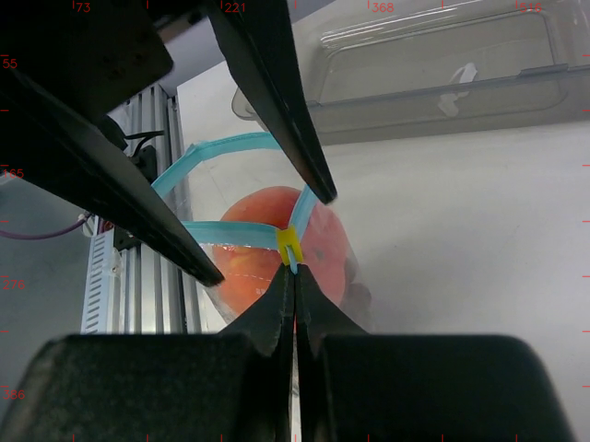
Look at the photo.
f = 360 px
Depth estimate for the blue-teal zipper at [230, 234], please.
I'd say 16.1 centimetres.
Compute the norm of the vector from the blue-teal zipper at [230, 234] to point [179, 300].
Around 29.6 centimetres, point to point.
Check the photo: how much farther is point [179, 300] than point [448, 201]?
Point [179, 300] is farther by 6.1 centimetres.
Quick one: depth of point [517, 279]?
30.0 centimetres, roughly.
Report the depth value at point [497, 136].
38.2 centimetres, roughly.
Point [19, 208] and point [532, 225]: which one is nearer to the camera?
Point [532, 225] is the nearer one.
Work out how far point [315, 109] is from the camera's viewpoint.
It's roughly 37.5 centimetres from the lens.
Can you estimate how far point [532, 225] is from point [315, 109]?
23.3 centimetres
